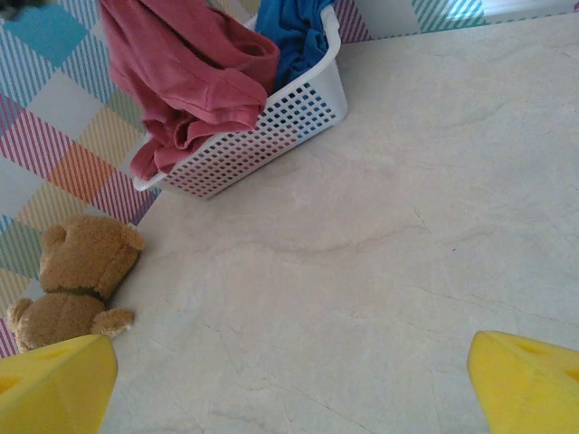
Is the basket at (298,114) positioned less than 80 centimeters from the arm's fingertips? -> yes
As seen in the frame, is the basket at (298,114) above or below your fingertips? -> above
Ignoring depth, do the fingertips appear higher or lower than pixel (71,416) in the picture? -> higher
